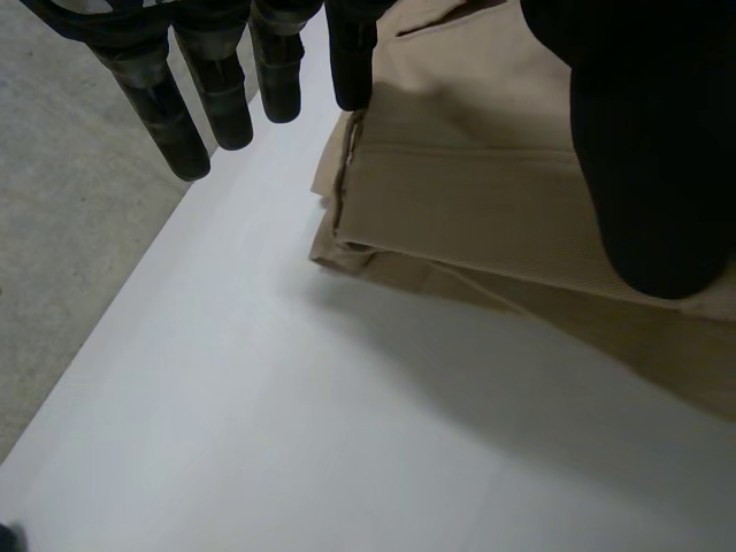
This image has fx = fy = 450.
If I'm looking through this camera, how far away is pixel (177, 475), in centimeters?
23.1
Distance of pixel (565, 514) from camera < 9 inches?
Yes
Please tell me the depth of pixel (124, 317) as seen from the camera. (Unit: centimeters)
46.6
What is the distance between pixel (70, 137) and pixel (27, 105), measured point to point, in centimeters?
4.6
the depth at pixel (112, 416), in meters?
0.337
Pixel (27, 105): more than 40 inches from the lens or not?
No
